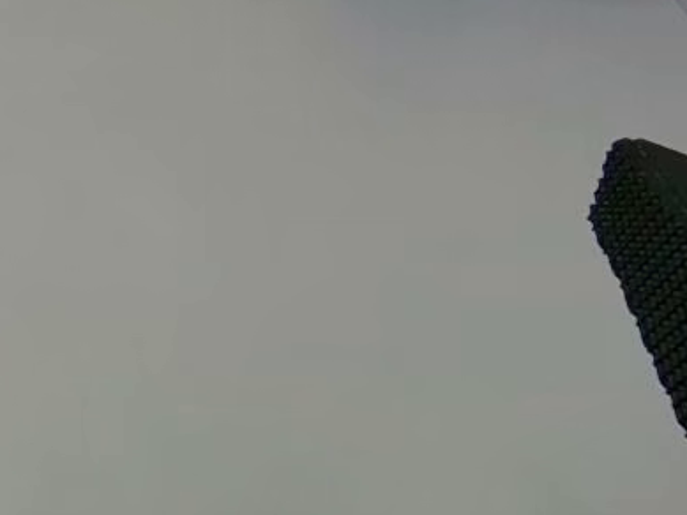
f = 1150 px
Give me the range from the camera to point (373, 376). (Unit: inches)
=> 12.2 inches.
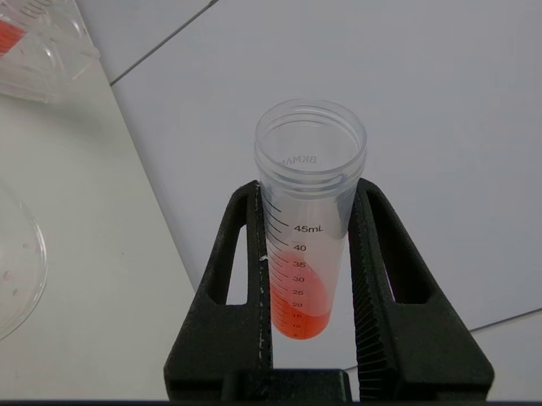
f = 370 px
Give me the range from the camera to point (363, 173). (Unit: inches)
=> 13.3 inches.
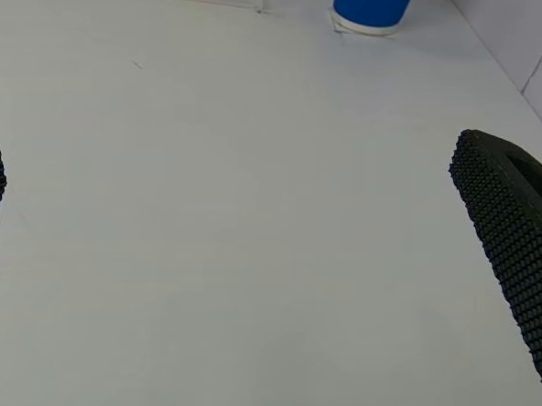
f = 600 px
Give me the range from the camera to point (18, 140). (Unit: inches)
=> 12.7 inches.
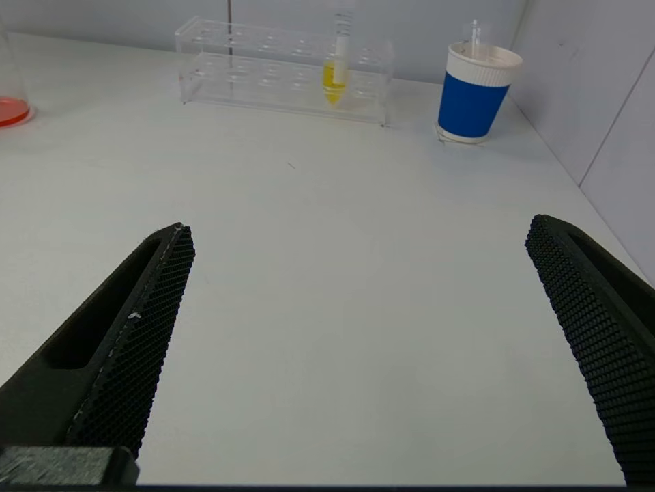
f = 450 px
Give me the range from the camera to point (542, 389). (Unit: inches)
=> 10.0 inches.
